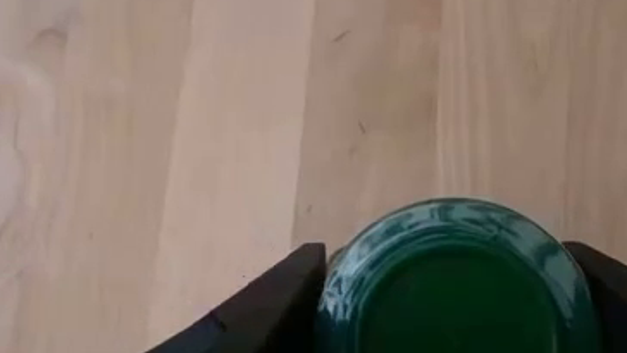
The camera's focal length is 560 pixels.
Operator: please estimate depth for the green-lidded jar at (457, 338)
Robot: Around 7.9 centimeters.
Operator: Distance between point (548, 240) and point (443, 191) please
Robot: Somewhere around 10.7 centimeters.
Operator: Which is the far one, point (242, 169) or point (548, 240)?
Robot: Point (242, 169) is farther.
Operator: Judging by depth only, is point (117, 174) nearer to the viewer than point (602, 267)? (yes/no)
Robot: No.
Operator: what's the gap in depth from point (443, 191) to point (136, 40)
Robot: 3.1 centimeters more distance.
